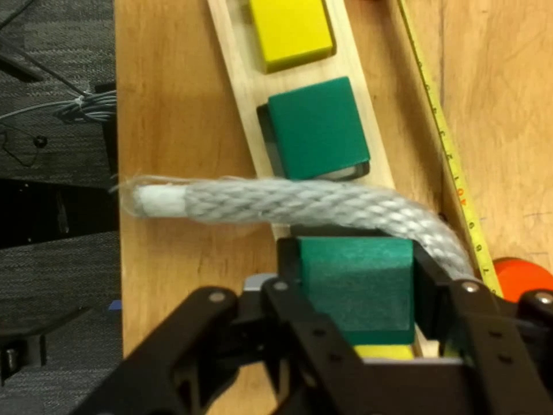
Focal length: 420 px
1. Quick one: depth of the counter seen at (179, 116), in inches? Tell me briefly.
7.2 in.
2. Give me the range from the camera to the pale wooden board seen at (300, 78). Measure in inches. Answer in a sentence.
I'd say 6.8 in.
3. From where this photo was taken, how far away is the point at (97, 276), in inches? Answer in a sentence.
The point at (97, 276) sits about 42.6 in away.
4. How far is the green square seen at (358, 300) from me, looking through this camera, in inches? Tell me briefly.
Depth: 5.6 in.
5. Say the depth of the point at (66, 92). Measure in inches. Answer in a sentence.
Its depth is about 42.2 in.
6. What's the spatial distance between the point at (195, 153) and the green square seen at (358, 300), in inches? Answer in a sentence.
They're about 3.7 in apart.
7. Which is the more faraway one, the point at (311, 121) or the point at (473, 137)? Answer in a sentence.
The point at (473, 137) sits farther back.
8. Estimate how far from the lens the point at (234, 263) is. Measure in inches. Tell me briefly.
Estimated at 7.3 in.
